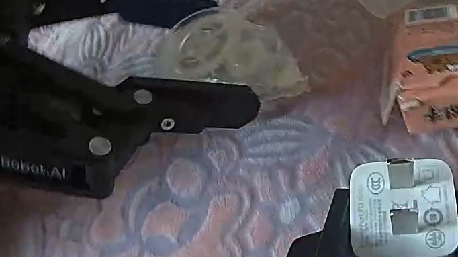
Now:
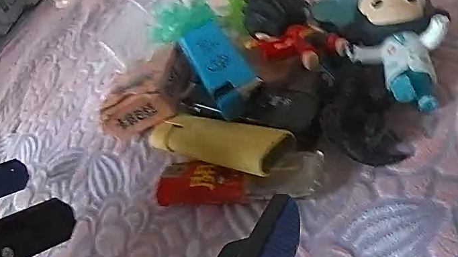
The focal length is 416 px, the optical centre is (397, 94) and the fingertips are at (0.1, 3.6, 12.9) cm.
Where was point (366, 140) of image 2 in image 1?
out of view
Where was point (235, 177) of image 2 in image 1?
out of view
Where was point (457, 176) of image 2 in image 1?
out of view
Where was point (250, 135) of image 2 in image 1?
out of view
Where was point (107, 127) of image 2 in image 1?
[408, 115]
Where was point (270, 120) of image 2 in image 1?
out of view
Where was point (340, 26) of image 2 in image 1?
out of view
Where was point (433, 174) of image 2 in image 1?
out of view
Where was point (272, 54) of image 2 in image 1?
out of view
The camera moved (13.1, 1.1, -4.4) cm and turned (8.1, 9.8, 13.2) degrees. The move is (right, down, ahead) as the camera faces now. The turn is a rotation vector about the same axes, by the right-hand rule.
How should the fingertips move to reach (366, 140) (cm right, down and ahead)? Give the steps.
In image 1: out of view, so can't triangulate
Estimated depth ~ 16.5 cm
Right of the camera = (x - centre x) * depth / focal length = (366 - 397) * 16.5 / 416 = -1.2 cm
Down from the camera = (y - centre y) * depth / focal length = (140 - 94) * 16.5 / 416 = 1.8 cm
From the fingertips = (right, down, depth) - fingertips = (-1.2, 1.8, 16.5) - (0.1, 3.6, 12.9) = (-1.3, -1.8, 3.6) cm
Between the fingers? no
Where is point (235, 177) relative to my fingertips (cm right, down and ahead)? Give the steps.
In image 1: out of view, so can't triangulate
Estimated depth ~ 15.6 cm
Right of the camera ~ -6.5 cm
Down from the camera ~ 3.4 cm
From the fingertips = (right, down, depth) - fingertips = (-6.5, 3.4, 15.6) - (0.1, 3.6, 12.9) = (-6.6, -0.2, 2.7) cm
Between the fingers? no
